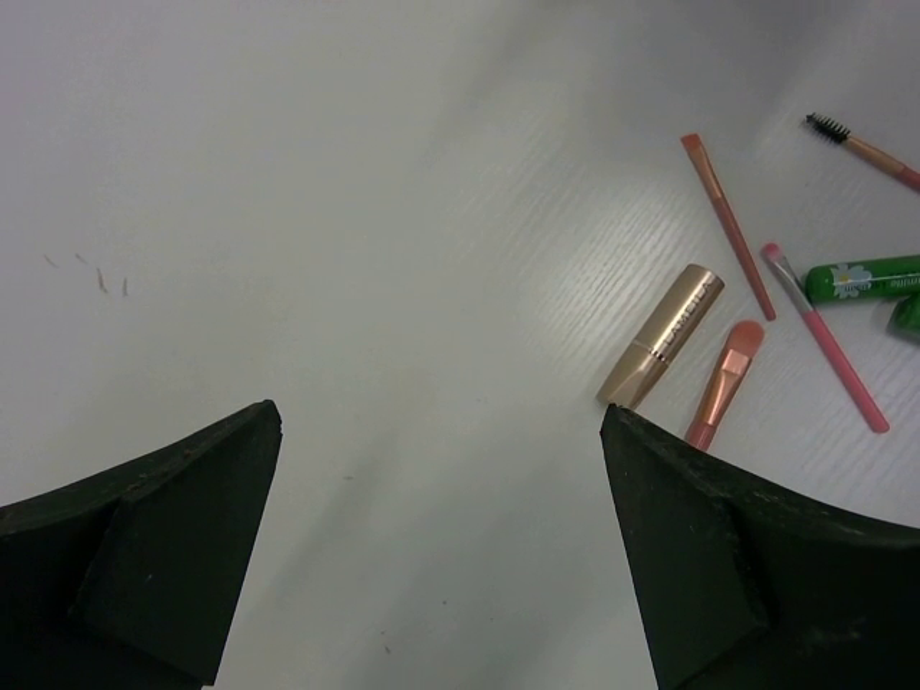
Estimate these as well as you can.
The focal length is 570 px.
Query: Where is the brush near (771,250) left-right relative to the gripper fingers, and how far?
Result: right by 16 cm
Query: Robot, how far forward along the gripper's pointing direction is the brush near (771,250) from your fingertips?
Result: 13 cm
